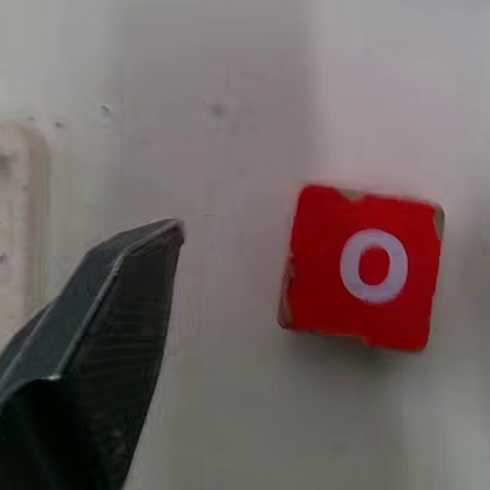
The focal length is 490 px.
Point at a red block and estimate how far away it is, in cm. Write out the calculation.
Location: (362, 270)
Endpoints: (289, 257), (436, 279)
Size in the image = sqrt((436 - 289)^2 + (279 - 257)^2) = 149 px
True size ≈ 2.9 cm
Depth = focal length * true size / size in the image = 490 * 2.9 / 149 = 9.5 cm
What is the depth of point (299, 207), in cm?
10.0
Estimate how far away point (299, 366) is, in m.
0.106
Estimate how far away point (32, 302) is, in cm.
11.1
